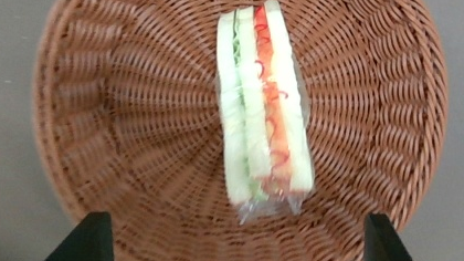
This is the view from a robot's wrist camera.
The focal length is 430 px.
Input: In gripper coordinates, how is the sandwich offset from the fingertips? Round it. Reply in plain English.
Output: Should be 1cm right, 2cm up and 9cm forward.
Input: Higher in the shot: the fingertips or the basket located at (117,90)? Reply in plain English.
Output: The basket located at (117,90) is higher in the shot.
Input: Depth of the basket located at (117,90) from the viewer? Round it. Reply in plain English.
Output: 34cm or so.
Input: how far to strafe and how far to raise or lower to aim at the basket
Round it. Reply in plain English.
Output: Needs 11cm left and 2cm up to point at the basket.
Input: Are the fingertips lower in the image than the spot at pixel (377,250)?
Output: No.
